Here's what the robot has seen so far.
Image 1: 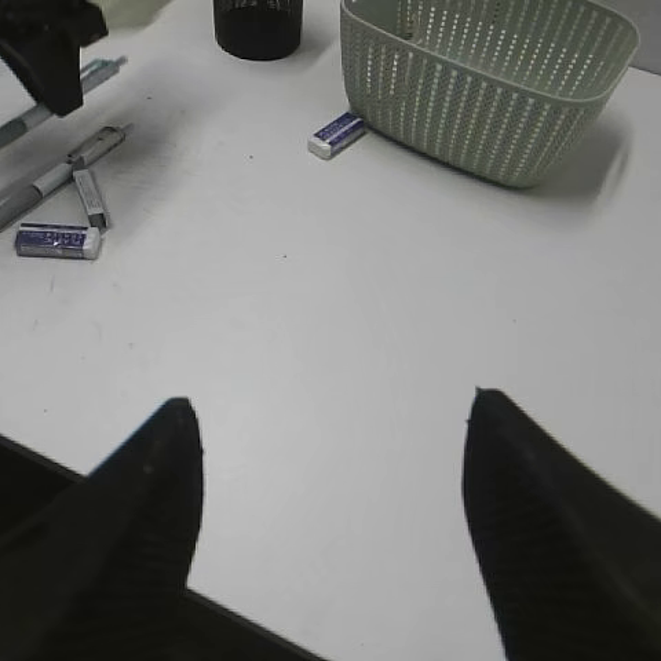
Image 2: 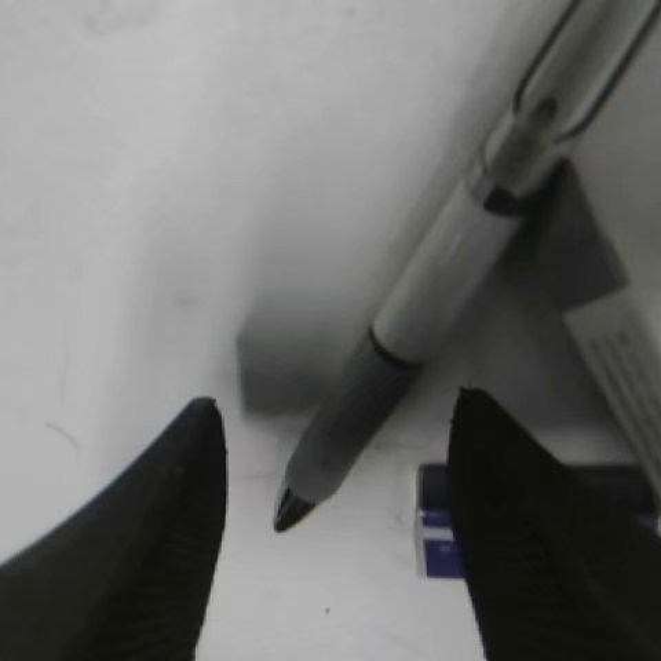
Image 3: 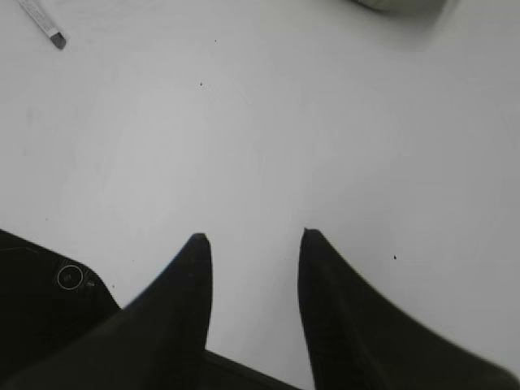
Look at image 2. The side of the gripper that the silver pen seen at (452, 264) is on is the right.
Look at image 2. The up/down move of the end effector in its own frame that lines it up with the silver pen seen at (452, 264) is 3 cm up.
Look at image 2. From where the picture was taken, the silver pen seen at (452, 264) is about 11 cm away.
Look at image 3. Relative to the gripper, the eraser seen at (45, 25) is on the left.
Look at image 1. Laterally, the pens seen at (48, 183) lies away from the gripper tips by 19 cm to the left.
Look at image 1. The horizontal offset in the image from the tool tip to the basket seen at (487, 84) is 11 cm to the right.
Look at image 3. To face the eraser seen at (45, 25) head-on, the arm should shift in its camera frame up.
